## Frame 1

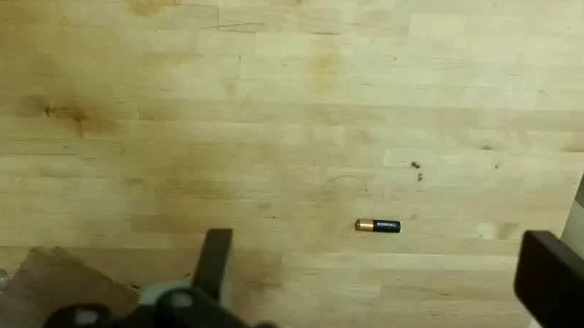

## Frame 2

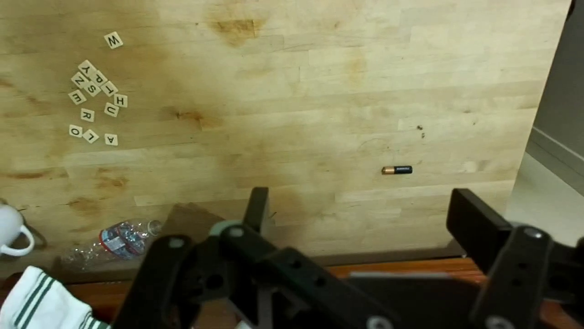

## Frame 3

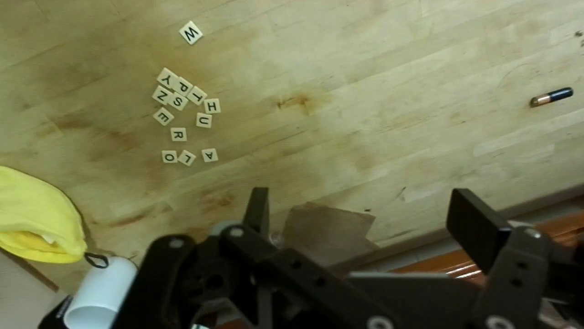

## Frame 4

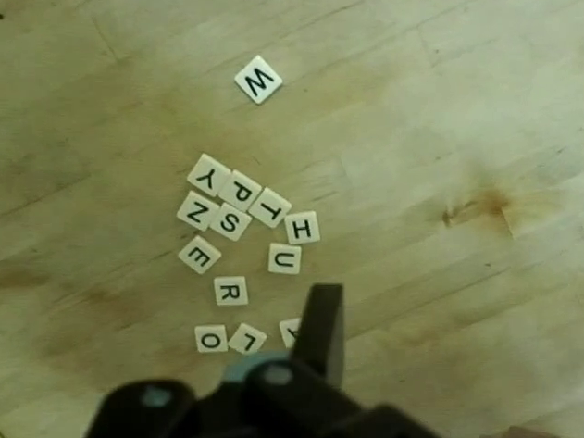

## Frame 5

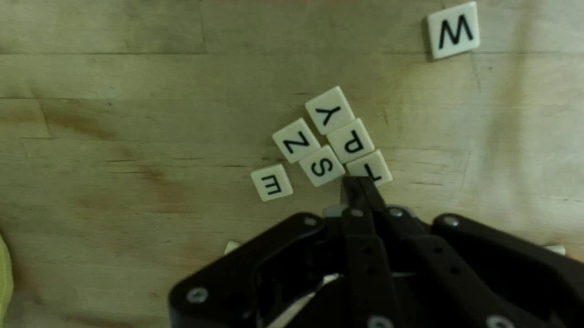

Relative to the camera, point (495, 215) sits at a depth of 18.0 centimeters.
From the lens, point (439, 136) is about 16.5 centimeters away.
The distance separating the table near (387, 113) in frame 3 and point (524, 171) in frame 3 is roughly 27.5 centimeters.
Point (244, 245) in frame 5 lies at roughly 10.7 centimeters from the camera.
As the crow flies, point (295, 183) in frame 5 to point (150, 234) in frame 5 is 10.3 centimeters.
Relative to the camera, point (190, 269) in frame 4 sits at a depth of 42.4 centimeters.
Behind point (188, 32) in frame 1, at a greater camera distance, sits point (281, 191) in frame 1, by 8.4 centimeters.
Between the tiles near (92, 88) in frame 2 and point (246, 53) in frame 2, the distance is 23.9 centimeters.
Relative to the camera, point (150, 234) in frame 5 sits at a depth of 21.5 centimeters.
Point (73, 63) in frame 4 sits 37.8 centimeters from the camera.
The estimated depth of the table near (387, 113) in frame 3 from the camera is 46.1 centimeters.
